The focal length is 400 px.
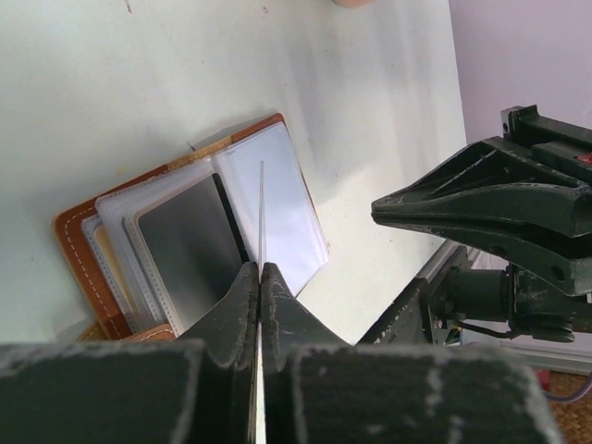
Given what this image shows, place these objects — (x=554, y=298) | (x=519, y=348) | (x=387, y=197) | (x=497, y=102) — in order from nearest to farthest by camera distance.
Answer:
(x=387, y=197), (x=554, y=298), (x=497, y=102), (x=519, y=348)

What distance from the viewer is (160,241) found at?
0.485ft

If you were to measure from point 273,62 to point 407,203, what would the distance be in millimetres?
121

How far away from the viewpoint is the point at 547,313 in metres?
0.424

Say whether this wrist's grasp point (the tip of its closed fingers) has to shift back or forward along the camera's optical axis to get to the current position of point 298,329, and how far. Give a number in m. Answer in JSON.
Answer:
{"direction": "back", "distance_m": 0.064}

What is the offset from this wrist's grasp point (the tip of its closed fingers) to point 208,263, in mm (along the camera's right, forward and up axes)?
(-25, 21, 1)

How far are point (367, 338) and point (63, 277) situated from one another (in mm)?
262

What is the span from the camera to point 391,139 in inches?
16.08

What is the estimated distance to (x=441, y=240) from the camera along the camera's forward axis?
0.535 metres

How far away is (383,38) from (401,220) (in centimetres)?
24.0

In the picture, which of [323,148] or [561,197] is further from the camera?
[323,148]

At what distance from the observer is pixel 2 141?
0.123 meters

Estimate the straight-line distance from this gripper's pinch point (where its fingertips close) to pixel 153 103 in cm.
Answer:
9.1

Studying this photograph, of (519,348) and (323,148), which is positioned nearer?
(323,148)

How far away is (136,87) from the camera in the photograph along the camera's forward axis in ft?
0.545

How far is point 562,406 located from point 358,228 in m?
0.596

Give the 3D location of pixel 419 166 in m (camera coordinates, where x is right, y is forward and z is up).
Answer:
(0.143, 0.477, 0.064)

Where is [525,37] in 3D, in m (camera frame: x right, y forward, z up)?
(0.365, 0.661, 0.294)

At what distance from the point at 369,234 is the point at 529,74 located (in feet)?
1.689

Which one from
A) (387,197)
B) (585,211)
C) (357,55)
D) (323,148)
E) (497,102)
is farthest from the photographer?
(497,102)

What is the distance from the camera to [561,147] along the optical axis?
0.203m

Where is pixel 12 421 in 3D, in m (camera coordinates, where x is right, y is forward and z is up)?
(-0.021, 0.028, -0.015)

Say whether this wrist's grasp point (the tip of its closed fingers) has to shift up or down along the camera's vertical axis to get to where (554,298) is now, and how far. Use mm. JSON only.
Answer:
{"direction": "down", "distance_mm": 59}

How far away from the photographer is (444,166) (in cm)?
26.3

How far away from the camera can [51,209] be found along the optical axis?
13.4cm

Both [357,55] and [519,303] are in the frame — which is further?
[519,303]

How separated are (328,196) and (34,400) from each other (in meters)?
0.274
